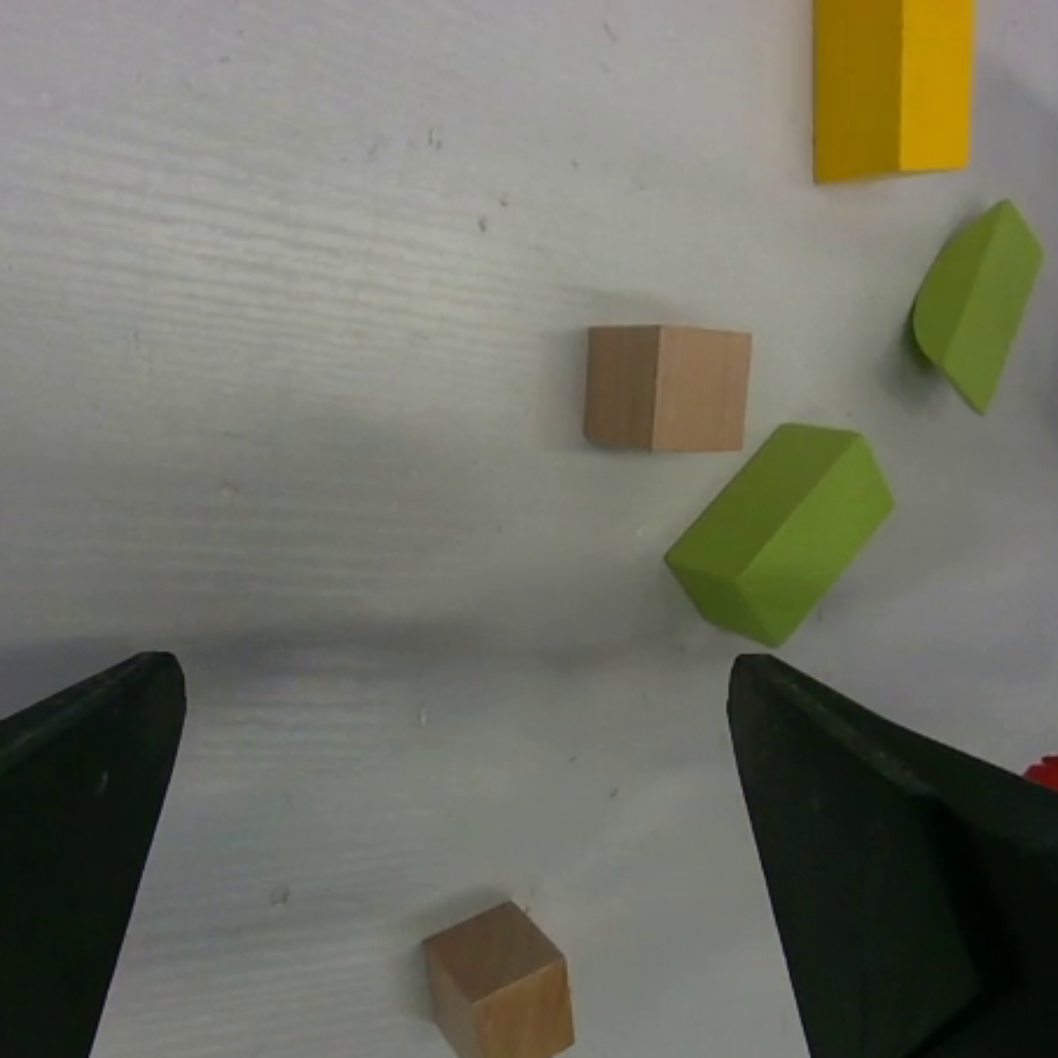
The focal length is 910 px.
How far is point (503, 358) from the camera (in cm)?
18.8
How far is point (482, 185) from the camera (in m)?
0.178
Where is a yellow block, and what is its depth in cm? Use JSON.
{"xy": [893, 59], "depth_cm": 19.6}
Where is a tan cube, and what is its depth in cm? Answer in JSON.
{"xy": [498, 979], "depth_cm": 19.7}
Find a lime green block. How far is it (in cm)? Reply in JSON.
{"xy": [804, 503], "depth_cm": 20.7}
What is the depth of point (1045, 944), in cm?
6.6
